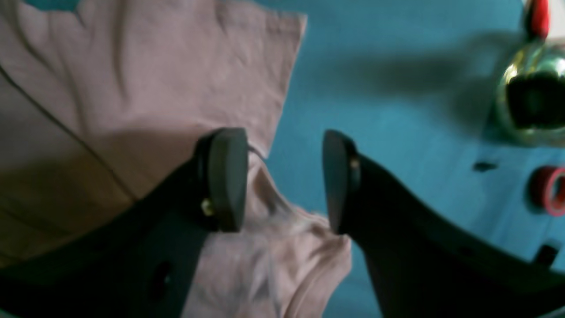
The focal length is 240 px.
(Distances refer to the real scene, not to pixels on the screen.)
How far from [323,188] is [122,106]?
17.7 centimetres

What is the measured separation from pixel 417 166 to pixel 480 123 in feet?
0.240

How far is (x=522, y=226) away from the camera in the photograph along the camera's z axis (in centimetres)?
23.7

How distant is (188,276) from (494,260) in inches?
3.37

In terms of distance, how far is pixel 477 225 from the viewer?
0.754 feet

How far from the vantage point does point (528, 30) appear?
220 mm

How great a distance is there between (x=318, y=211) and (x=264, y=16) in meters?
0.168

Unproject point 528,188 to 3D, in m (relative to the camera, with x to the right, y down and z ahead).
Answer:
(0.241, 0.029, 0.234)

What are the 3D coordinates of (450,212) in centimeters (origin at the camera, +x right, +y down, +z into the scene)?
(15.6, 4.9, 22.5)

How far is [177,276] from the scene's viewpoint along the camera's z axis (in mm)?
77

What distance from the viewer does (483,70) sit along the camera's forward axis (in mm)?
218

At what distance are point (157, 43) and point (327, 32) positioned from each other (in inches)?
5.38

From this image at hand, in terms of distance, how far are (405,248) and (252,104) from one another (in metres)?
0.162

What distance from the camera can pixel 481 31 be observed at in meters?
0.215

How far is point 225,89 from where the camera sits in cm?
19.6

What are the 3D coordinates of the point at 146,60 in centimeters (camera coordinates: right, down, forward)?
(-10.8, -7.8, 19.0)

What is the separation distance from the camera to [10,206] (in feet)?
0.589

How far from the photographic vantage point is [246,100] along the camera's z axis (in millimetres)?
198
